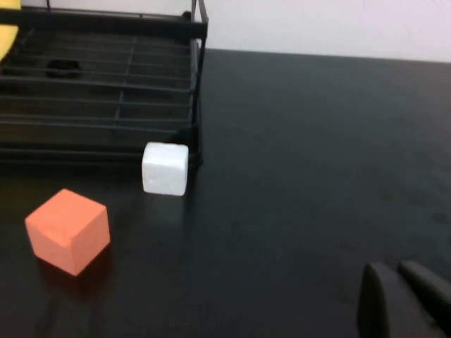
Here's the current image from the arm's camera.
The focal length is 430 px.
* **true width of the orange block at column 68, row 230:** 5.3 centimetres
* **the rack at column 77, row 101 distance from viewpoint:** 43.4 centimetres
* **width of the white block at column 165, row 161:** 3.6 centimetres
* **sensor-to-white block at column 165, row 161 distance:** 34.0 centimetres
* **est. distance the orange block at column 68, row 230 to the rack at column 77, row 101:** 20.2 centimetres
